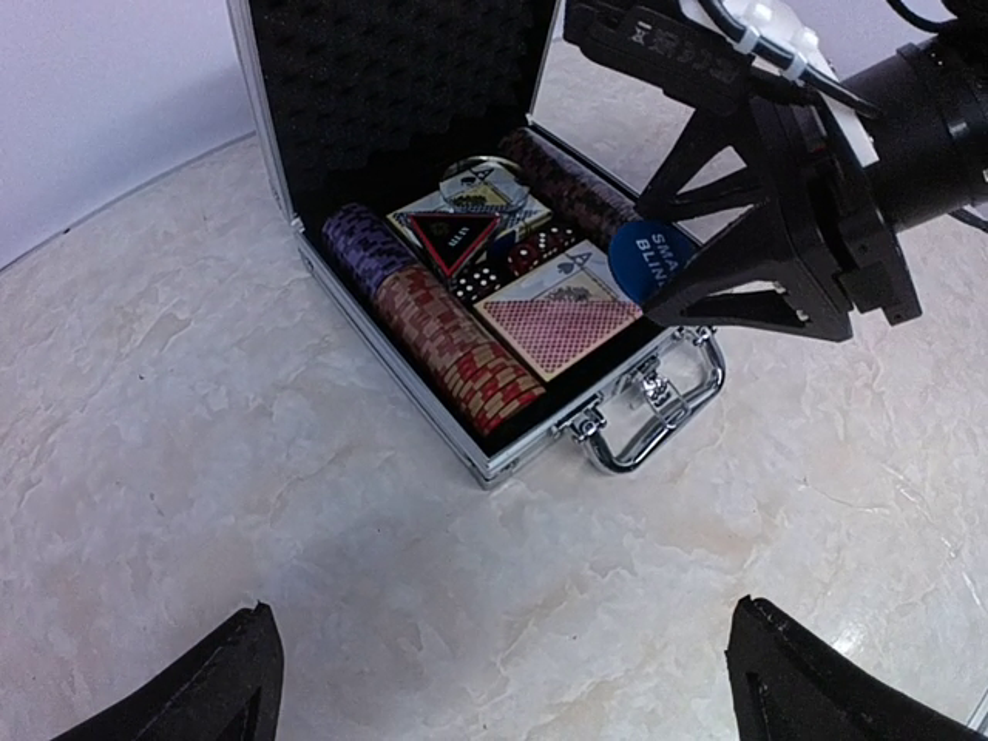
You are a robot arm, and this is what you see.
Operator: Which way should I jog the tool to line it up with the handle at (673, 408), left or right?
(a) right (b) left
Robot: a
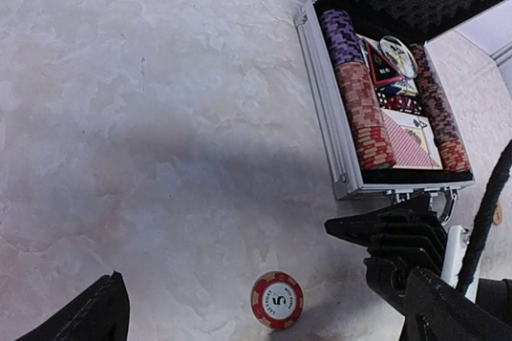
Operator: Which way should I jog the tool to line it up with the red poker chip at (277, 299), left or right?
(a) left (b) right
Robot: b
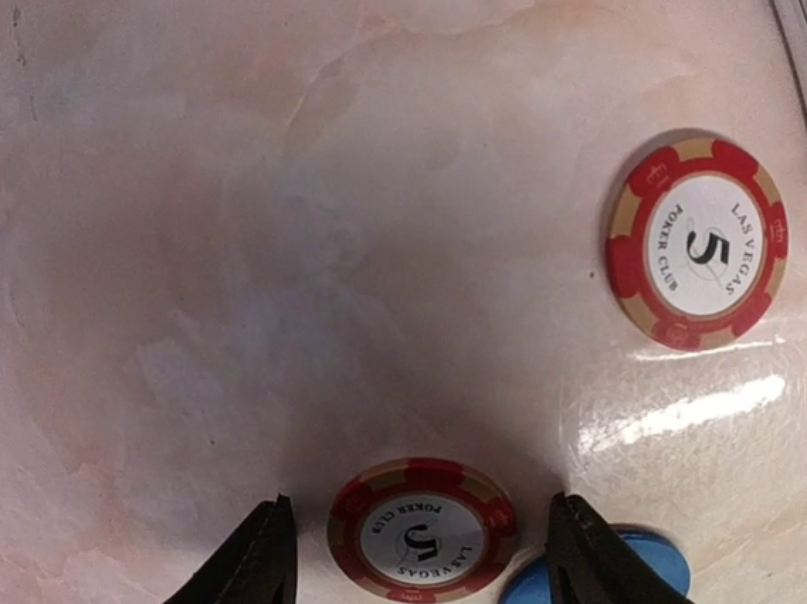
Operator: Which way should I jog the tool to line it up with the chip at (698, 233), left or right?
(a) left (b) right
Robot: b
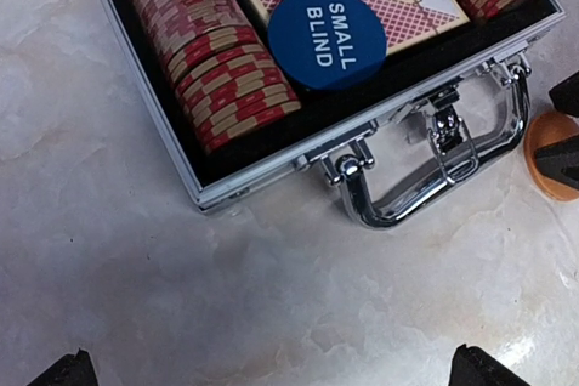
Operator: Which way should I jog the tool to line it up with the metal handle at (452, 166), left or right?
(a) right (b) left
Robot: a
